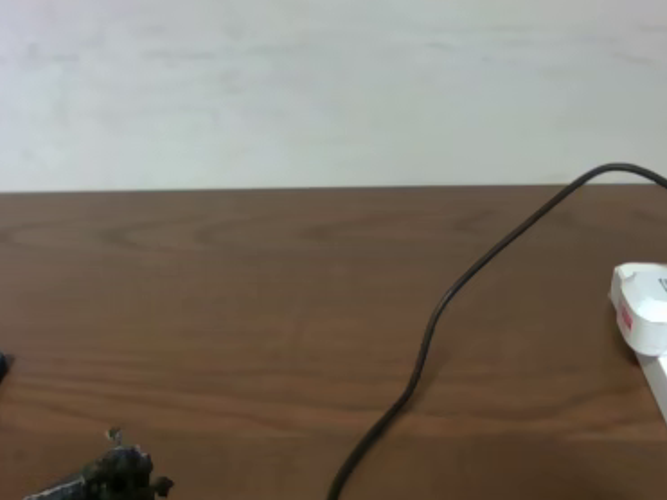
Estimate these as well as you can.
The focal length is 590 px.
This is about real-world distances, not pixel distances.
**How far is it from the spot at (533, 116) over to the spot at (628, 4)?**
About 0.126 m.

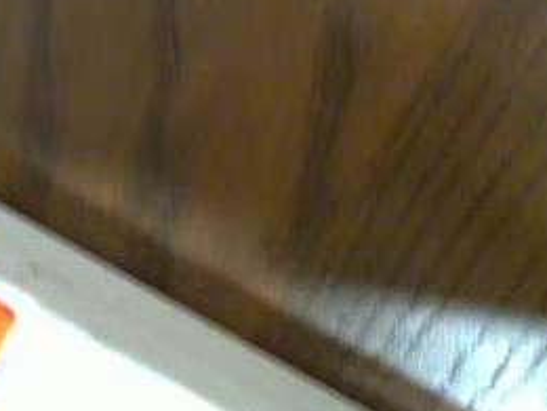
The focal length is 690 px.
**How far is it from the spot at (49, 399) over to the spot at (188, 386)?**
About 0.019 m.

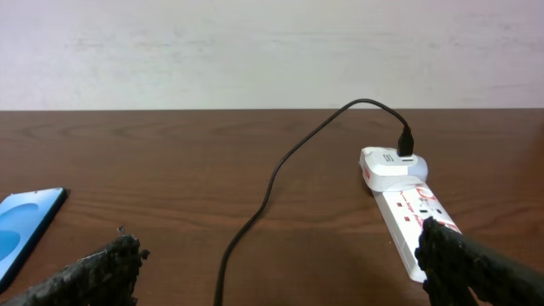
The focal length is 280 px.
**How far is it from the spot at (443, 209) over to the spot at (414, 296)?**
About 0.110 m.

